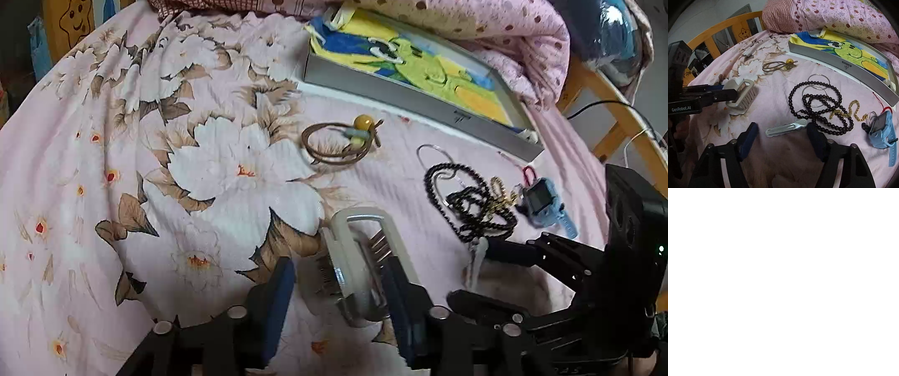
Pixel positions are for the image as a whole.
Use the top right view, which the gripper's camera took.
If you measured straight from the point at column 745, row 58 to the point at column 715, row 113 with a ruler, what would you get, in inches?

Roughly 8.0 inches.

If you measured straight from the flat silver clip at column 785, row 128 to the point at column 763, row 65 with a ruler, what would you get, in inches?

Roughly 7.0 inches.

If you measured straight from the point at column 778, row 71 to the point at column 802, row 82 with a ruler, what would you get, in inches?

Roughly 2.4 inches.

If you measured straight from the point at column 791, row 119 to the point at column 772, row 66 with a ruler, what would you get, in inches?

Roughly 6.0 inches.

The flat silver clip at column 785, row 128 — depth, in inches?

Estimated at 4.4 inches.

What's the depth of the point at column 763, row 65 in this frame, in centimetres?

Roughly 22.1 centimetres.

